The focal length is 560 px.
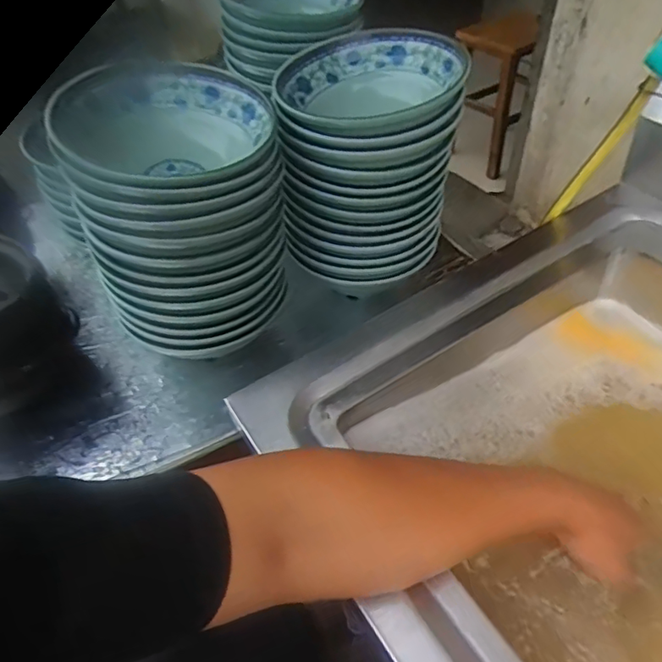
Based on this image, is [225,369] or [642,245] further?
[642,245]

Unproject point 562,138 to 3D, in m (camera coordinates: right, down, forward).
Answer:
(0.598, -0.498, 1.438)

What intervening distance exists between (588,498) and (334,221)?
322 millimetres

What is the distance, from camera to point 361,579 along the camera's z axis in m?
0.361

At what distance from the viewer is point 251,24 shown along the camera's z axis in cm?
51.9

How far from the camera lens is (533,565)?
46.6cm

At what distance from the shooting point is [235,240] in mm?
444

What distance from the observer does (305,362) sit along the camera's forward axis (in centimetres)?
52.9

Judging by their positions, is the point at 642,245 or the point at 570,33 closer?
the point at 642,245

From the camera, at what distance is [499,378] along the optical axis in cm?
60.0

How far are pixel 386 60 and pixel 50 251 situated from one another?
19.17 inches

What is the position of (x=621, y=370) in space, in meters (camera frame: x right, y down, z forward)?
(0.322, 0.044, 0.617)

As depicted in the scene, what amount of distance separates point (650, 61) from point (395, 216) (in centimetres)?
25.0

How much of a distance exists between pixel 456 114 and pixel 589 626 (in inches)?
17.09

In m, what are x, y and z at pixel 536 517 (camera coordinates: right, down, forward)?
(0.153, 0.139, 0.415)

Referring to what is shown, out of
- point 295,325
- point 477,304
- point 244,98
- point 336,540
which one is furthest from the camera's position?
point 295,325

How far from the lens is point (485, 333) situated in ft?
1.848

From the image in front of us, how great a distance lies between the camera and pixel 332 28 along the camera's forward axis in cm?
58.6

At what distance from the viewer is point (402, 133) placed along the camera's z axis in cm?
45.8

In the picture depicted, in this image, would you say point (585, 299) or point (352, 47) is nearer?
point (352, 47)

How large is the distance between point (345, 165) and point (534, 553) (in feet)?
1.196

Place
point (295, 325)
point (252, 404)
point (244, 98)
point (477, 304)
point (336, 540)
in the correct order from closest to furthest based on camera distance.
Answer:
point (336, 540)
point (244, 98)
point (252, 404)
point (477, 304)
point (295, 325)

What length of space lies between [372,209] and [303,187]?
0.071m
